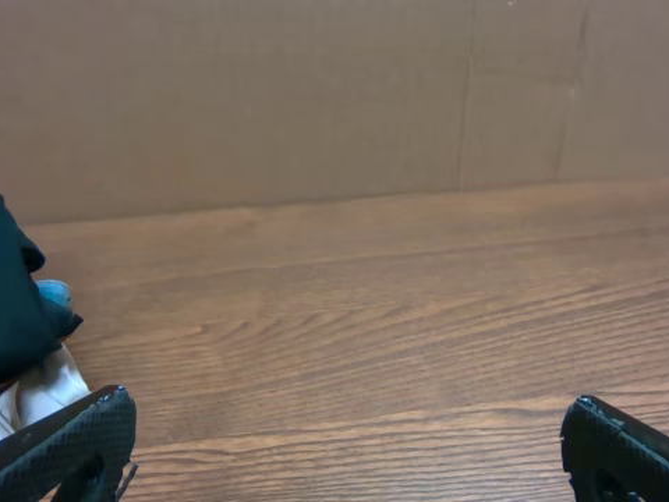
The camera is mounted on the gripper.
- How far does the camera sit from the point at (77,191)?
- 603 mm
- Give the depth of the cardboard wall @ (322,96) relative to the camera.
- 561 mm
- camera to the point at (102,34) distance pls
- 513 mm
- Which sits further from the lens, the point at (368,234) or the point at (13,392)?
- the point at (368,234)
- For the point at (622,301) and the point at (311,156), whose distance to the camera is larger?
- the point at (311,156)
